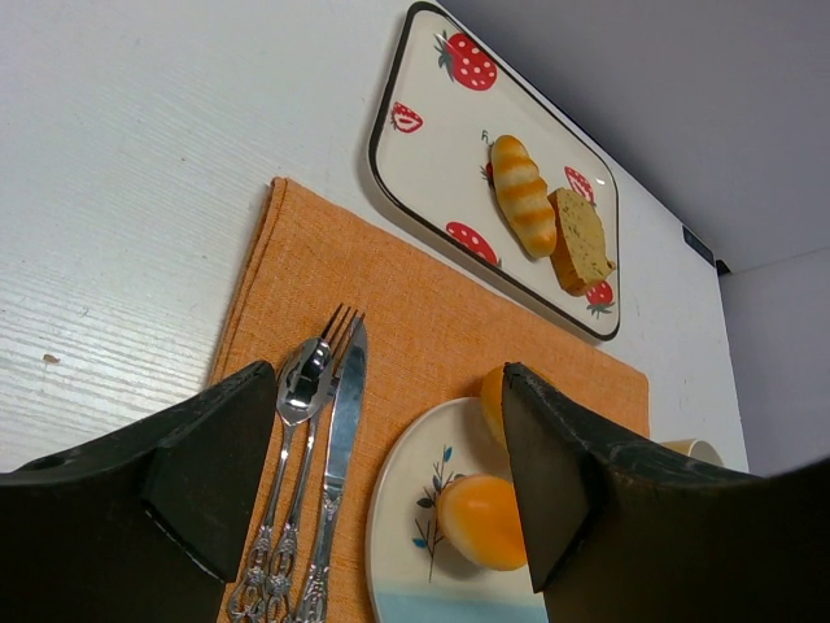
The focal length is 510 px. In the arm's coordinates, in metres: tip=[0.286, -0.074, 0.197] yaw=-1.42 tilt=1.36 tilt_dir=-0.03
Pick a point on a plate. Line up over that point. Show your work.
Plate: pixel (422, 583)
Where the gripper would land: (191, 447)
Offset right in the picture ≈ 0.159 m
Offset up in the picture ≈ -0.073 m
Picture right, in the arm's axes = (cos(yaw), sin(yaw)) = (cos(-1.42), sin(-1.42)) = (0.150, -0.989)
Picture up, in the arm's axes = (-sin(yaw), cos(yaw)) = (0.989, 0.150)
Move = offset right × picture right + offset up × picture up = 0.159 × (0.150, -0.989) + (-0.073) × (0.989, 0.150) = (-0.048, -0.168) m
Target = tip + move = (0.286, -0.074) + (-0.048, -0.168) = (0.238, -0.242) m
Length of the move = √((-0.048)² + (-0.168)²) = 0.175 m
Lined up to begin with (within 0.02 m)? 0.175 ≥ 0.02, so no
